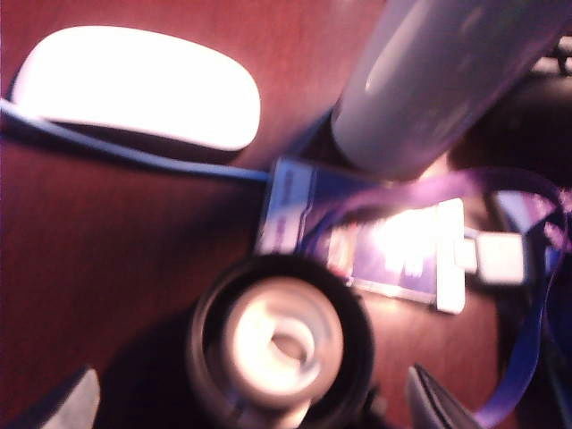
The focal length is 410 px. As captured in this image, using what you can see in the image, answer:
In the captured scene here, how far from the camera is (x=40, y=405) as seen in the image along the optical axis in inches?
3.16

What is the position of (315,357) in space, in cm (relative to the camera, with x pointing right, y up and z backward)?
(0.8, -4.8, -13.5)

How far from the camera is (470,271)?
0.675ft

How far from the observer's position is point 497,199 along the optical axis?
23.0 cm

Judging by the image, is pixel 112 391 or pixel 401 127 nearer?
pixel 112 391

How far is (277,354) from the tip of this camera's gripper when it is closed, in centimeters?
4.2

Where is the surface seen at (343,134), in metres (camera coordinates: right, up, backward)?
(0.028, 0.042, -0.216)

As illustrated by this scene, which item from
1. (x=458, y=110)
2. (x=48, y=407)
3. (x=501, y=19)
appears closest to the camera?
(x=48, y=407)

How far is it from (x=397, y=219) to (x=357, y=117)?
0.055 meters

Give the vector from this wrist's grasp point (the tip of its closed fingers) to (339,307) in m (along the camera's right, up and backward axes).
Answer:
(0.026, 0.004, -0.049)

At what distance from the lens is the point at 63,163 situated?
0.602 feet

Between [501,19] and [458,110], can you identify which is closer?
[501,19]

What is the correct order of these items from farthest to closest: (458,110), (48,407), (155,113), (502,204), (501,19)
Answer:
1. (502,204)
2. (155,113)
3. (458,110)
4. (501,19)
5. (48,407)

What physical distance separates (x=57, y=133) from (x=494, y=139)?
8.94 inches

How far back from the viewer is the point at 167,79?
0.204m

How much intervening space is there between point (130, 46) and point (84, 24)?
1.46 inches

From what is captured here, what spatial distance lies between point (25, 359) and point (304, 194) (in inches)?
5.18

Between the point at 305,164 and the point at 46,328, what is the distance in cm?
13.2

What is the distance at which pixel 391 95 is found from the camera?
0.590ft

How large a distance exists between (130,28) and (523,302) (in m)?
0.256

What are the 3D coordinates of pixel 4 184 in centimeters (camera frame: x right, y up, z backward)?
(-12.2, 1.2, -17.3)

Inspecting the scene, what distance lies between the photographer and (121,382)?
152 millimetres

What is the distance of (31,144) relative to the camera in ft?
0.602

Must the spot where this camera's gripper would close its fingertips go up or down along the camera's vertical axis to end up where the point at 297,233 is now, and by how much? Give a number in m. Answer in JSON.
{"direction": "up", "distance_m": 0.027}

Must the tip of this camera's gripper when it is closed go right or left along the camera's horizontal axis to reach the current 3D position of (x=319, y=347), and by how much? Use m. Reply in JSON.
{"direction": "right", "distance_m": 0.018}

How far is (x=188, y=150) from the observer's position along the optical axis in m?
0.198

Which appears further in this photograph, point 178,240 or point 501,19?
point 178,240
